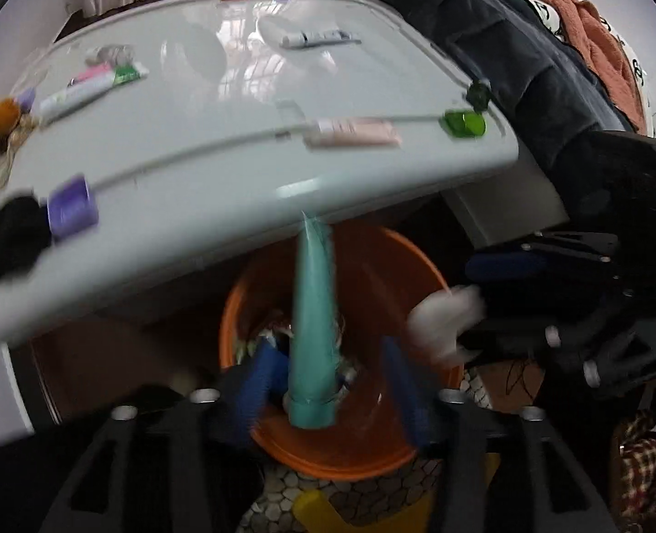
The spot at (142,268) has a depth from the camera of 0.13 m.
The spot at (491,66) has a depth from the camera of 0.30 m.
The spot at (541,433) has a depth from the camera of 0.05 m.
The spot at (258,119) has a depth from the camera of 0.18 m.
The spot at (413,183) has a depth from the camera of 0.21 m.
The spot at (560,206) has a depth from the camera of 0.33 m.
